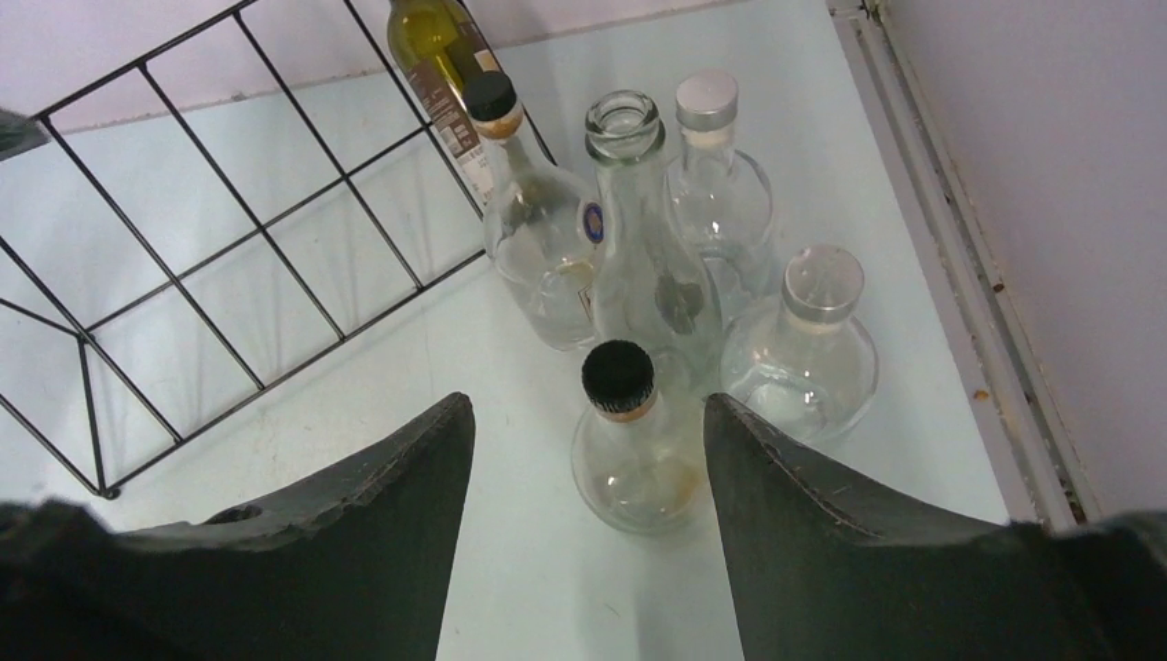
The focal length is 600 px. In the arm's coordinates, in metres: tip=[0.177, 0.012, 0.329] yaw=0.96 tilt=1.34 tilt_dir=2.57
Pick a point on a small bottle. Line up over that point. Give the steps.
Small bottle: at (637, 455)
Where the gripper would land: (654, 516)
Error right in the picture ~ -0.003 m
Error up in the picture ~ 0.021 m
Picture right, in the arm's axes = (cos(yaw), sin(yaw)) = (cos(0.96), sin(0.96)) = (0.574, 0.819)
Picture up, in the arm's axes = (-sin(yaw), cos(yaw)) = (-0.819, 0.574)
Move = error right * picture right + error up * picture up = -0.003 * (0.574, 0.819) + 0.021 * (-0.819, 0.574) = (-0.019, 0.010) m
New position = tip + move = (0.177, 0.012) + (-0.019, 0.010) = (0.158, 0.022) m
Distance to move = sqrt((-0.019)**2 + 0.010**2) = 0.021 m
Lined up already (within 0.02 m)? 0.021 >= 0.02, so no
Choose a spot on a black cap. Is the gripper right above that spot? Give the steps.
Black cap: at (618, 364)
Where the gripper would land: (654, 516)
Error right in the picture ~ -0.001 m
Error up in the picture ~ 0.040 m
Picture right, in the arm's axes = (cos(yaw), sin(yaw)) = (cos(0.96), sin(0.96)) = (0.574, 0.819)
Picture up, in the arm's axes = (-sin(yaw), cos(yaw)) = (-0.819, 0.574)
Move = error right * picture right + error up * picture up = -0.001 * (0.574, 0.819) + 0.040 * (-0.819, 0.574) = (-0.033, 0.022) m
New position = tip + move = (0.177, 0.012) + (-0.033, 0.022) = (0.144, 0.034) m
Distance to move = sqrt((-0.033)**2 + 0.022**2) = 0.040 m
Lined up (within 0.02 m)? 0.040 >= 0.02, so no
